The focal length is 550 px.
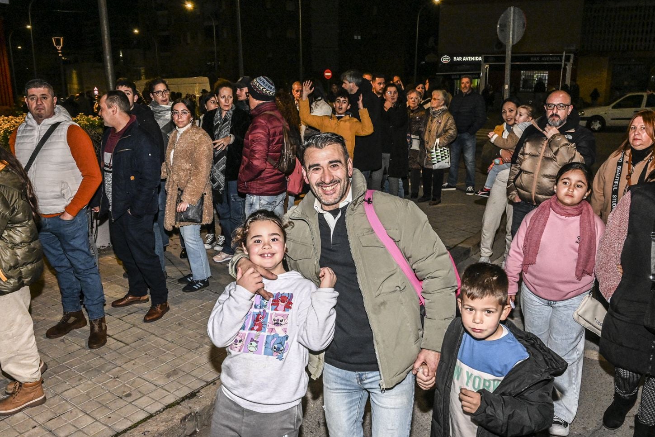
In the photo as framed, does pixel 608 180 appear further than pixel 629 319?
Yes

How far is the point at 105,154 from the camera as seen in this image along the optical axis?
5441 millimetres

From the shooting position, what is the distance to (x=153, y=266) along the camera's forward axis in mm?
5391

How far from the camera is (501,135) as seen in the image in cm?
725

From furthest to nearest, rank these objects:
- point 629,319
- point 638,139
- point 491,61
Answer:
point 491,61 → point 638,139 → point 629,319

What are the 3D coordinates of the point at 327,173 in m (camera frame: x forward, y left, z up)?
(2.63, 0.00, 0.21)

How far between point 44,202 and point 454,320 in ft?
12.0

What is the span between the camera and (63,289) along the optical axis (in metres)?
5.16

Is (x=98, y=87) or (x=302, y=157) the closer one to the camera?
(x=302, y=157)

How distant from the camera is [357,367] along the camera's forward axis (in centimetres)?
269

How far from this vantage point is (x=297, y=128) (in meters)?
6.84

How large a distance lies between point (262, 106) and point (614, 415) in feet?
13.9

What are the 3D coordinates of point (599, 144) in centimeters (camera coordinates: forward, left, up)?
(2020, -987, 269)

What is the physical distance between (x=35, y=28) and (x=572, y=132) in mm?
61575

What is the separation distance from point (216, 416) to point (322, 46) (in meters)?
48.6

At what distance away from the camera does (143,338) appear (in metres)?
5.10

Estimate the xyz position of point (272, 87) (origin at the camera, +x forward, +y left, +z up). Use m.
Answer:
(5.80, 0.57, 1.36)

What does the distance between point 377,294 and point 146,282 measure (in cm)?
356

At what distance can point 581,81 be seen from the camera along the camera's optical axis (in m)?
33.3

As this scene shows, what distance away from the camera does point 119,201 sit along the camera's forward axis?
16.9 ft

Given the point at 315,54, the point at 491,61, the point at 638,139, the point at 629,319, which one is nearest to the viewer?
the point at 629,319

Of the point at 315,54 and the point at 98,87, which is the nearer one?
the point at 315,54

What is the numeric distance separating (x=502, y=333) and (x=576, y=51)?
3390cm
